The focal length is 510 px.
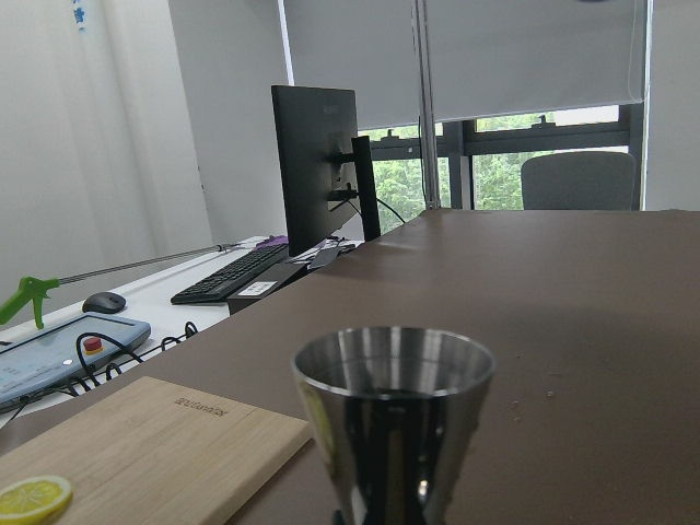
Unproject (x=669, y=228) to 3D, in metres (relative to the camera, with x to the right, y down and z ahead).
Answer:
(0.631, -0.074, 1.003)

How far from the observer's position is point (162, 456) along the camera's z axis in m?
0.439

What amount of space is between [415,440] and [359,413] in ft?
0.049

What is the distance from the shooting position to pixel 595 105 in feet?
7.379

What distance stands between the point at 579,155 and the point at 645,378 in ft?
6.003

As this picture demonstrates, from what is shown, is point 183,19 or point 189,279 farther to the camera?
point 183,19

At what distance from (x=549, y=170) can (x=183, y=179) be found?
1.663m

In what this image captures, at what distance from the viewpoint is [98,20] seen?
7.543 ft

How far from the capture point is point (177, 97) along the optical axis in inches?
90.52

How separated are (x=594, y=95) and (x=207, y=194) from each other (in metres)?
1.809

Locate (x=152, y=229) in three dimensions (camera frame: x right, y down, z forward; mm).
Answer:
(-1004, -184, 2578)

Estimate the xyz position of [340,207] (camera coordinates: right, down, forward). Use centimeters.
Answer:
(-2.4, -13.9, 121.6)

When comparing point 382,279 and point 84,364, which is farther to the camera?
point 382,279

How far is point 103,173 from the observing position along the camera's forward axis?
2.521 meters

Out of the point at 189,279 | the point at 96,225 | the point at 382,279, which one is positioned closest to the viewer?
the point at 382,279

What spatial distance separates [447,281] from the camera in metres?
0.846

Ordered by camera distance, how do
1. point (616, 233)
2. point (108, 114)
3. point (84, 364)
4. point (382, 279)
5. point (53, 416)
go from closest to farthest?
point (53, 416), point (84, 364), point (382, 279), point (616, 233), point (108, 114)

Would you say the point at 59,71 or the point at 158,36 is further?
the point at 59,71

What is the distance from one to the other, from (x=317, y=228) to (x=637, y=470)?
0.788 metres

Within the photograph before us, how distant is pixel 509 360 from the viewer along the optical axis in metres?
0.569

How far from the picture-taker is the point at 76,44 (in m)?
2.338

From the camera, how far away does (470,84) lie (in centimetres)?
245.8

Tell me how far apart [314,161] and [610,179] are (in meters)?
1.534
